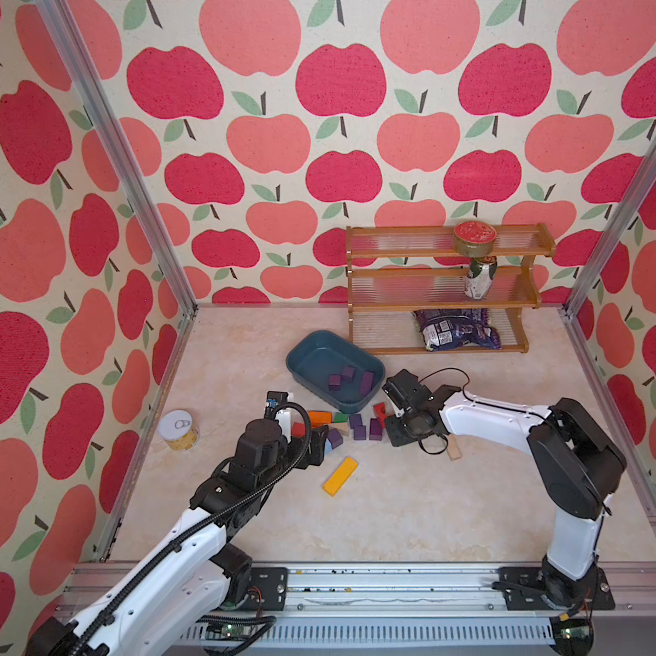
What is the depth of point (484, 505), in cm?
86.0
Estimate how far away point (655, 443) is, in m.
0.947
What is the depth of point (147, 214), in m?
0.995
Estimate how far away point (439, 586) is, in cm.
77.3
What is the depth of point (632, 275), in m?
1.006
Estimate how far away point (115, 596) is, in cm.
45.4
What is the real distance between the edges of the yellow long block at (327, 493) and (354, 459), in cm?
9.1
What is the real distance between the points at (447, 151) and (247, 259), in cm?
60.6
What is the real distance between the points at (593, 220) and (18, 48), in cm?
123.6
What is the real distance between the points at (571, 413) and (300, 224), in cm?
79.9
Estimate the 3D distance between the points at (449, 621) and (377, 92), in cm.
105.0
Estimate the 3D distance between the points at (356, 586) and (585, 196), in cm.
104.0
